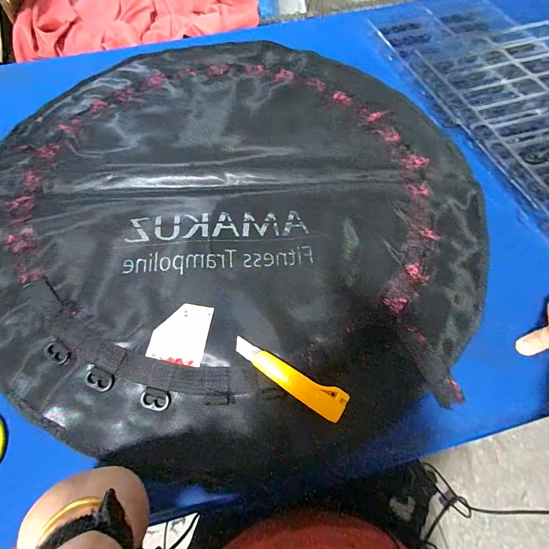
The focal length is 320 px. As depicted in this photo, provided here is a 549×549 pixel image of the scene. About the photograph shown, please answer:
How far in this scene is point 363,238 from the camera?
542 millimetres

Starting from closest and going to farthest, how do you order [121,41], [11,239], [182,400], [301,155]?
[182,400], [11,239], [301,155], [121,41]

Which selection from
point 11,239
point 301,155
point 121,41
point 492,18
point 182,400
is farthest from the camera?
point 121,41

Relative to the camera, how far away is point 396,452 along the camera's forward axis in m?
0.44

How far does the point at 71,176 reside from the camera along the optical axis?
1.841 feet

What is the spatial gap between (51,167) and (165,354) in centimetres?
43.7

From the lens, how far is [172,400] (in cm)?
41.5

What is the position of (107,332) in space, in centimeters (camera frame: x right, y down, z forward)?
(-25.1, 8.7, 45.2)

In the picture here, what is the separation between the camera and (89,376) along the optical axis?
41.9cm

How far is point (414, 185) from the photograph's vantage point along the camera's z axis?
0.59 meters

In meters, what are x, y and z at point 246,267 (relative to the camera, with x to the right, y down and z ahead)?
(-0.047, -0.012, 0.508)

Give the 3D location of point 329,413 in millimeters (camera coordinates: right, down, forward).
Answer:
(66, 173, 411)

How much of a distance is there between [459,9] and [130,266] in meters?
1.08

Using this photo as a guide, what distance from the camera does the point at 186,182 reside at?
581 millimetres

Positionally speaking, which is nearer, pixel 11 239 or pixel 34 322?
pixel 34 322

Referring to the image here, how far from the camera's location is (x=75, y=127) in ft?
2.06

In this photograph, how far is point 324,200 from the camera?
1.885 feet

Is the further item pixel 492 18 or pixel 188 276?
pixel 492 18

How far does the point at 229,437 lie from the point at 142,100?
0.71 metres

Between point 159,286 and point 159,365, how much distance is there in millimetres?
125

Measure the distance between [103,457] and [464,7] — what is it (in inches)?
51.06

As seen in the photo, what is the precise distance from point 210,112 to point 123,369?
0.57m

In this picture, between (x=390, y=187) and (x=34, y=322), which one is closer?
(x=34, y=322)
